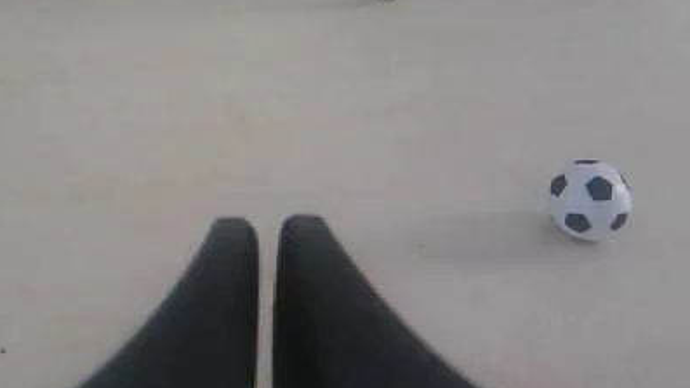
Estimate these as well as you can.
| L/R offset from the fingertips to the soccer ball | 13.6 cm right |
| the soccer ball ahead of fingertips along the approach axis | 23.0 cm |
